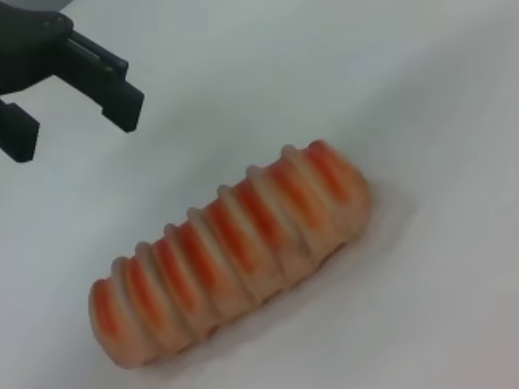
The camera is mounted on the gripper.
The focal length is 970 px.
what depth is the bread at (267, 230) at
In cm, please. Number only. 43.2
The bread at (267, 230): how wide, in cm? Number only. 5.3
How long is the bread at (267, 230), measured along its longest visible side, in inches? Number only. 5.5
